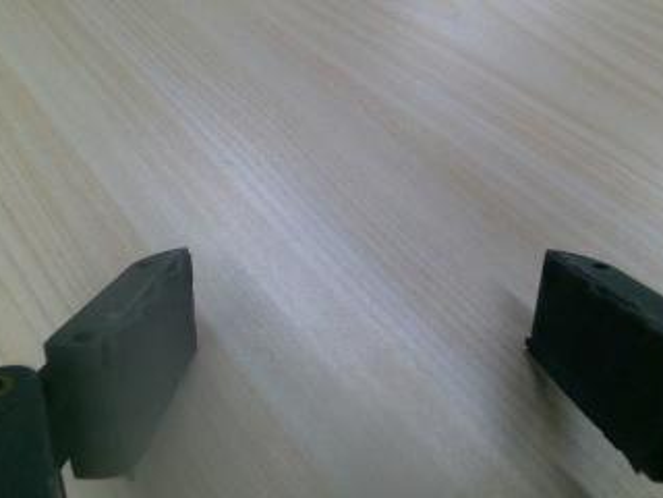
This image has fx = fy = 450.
**I want to know how far point <90, 457> is from the camera. Measure in mm. Answer in JSON.**
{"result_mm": 62}

**Give me the depth of point <460, 424>. Measure in mm. Answer in JSON.**
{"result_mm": 96}

**Which has the larger depth value, point <183, 324> or point <405, 30>? Answer in JSON.**
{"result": "point <405, 30>"}

**Out of point <516, 127> and point <384, 393>, which one is the farther away? Answer in JSON.**
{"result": "point <516, 127>"}

**Depth reading at point <643, 36>? Measure in mm. Answer in JSON.**
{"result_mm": 157}

**Give me the direct distance from point <516, 127> to point <90, 457>. Measure in mm. Answer in JSON.**
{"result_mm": 134}

